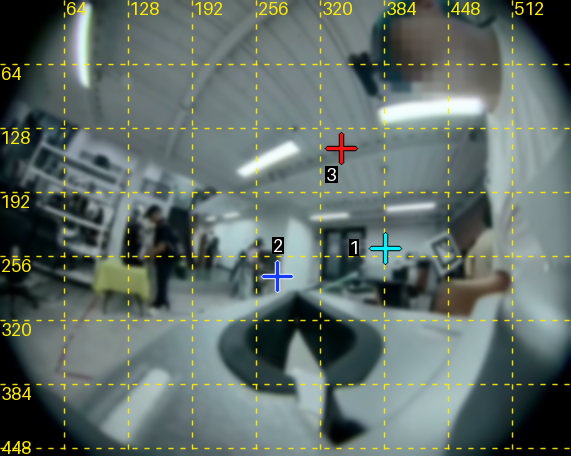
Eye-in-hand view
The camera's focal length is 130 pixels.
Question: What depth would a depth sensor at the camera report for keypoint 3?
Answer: 6.9 feet.

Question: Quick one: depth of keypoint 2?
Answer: 12.8 feet.

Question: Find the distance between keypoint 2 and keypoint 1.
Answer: 14.1 feet.

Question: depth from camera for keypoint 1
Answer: 15.3 feet.

